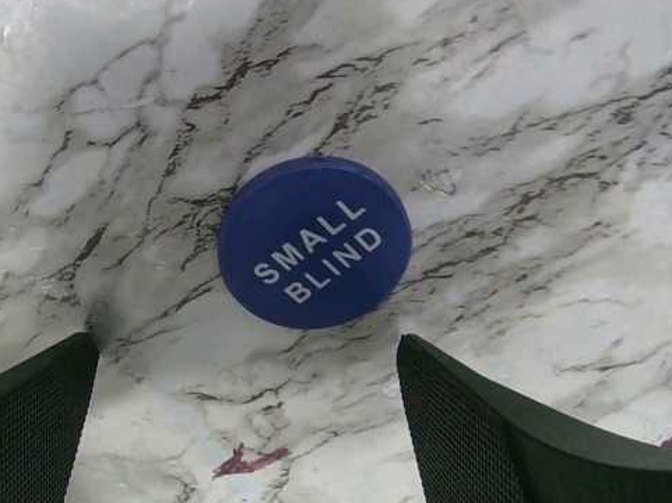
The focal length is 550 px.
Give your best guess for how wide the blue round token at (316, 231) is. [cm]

That'd be about 5cm.

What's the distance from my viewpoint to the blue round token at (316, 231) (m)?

The depth is 0.13m.

